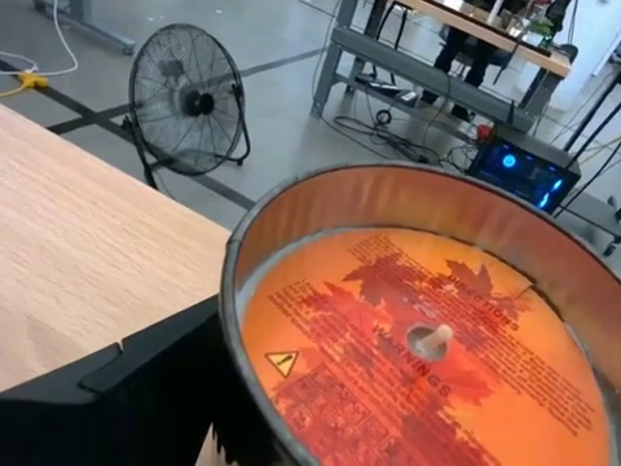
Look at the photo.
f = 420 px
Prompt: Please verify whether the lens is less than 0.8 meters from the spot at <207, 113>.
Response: no

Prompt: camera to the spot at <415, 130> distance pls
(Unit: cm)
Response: around 289.3 centimeters

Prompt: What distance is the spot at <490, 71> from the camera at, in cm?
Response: around 243.7 centimeters

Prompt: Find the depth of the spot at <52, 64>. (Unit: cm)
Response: around 226.3 centimeters

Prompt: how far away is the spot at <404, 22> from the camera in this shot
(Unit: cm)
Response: around 275.9 centimeters

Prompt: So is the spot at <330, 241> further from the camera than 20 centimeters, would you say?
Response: no

